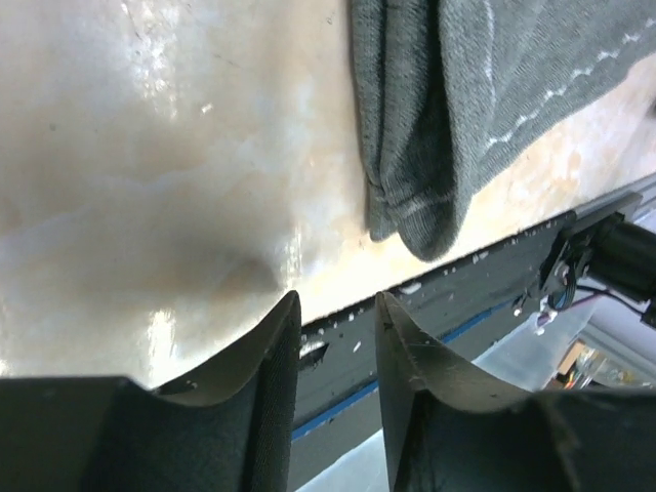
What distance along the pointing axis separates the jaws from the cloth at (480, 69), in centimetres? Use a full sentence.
Measured along the approach axis, the fingertips are short of the cloth at (480, 69) by 3.2 centimetres.
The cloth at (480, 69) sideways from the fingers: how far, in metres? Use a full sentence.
I need to move sideways to line up with the cloth at (480, 69), and the move is 0.038 metres to the right.
